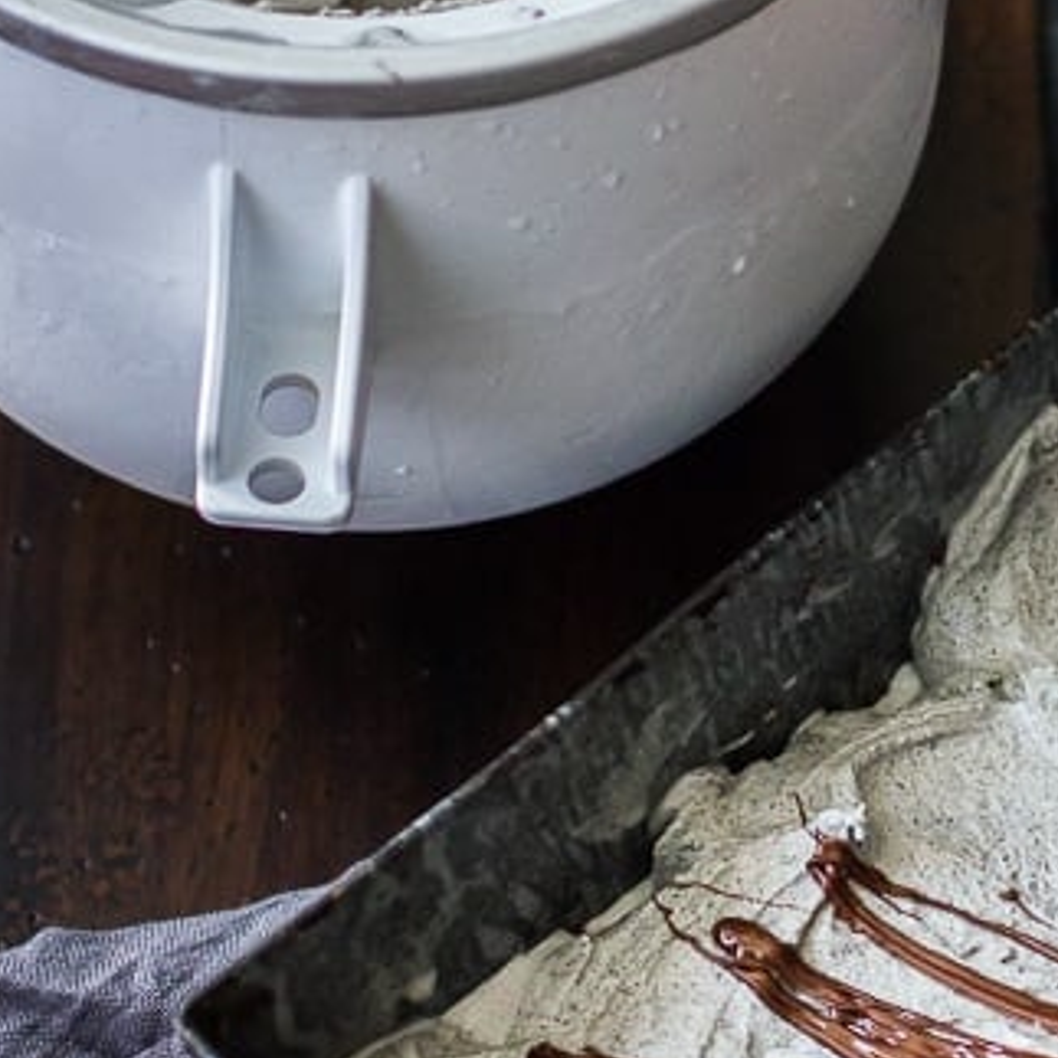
3D dist the metal loaf pan seen at (x=748, y=709) to the ice cream in loaf pan seen at (x=997, y=905) (centimeters) ... 5.3
the white plastic clip seen at (x=283, y=355) physical width (centimeters) ... 2.5
